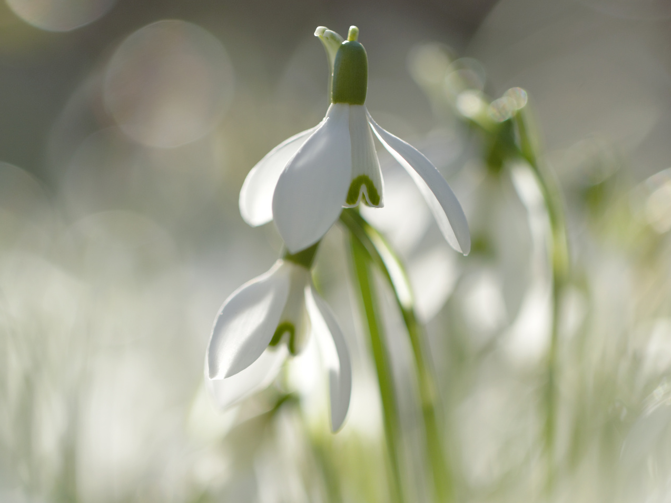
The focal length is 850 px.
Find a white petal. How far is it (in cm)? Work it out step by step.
Position in the image: (314, 183)
Endpoints: (290, 252), (343, 105)
Apparent size = sqrt((343 - 290)^2 + (252 - 105)^2) = 156 px
Physical size: about 1.6 cm
Depth = focal length * physical size / apparent size = 850 * 1.6 / 156 = 8.7 cm
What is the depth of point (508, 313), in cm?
13.2
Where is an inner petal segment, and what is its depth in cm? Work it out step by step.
Position in the image: (363, 162)
Endpoints: (358, 106), (369, 205)
Apparent size = sqrt((369 - 358)^2 + (205 - 106)^2) = 100 px
Physical size: about 1.1 cm
Depth = focal length * physical size / apparent size = 850 * 1.1 / 100 = 9.4 cm
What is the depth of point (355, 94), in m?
0.095
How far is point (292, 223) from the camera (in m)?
0.085
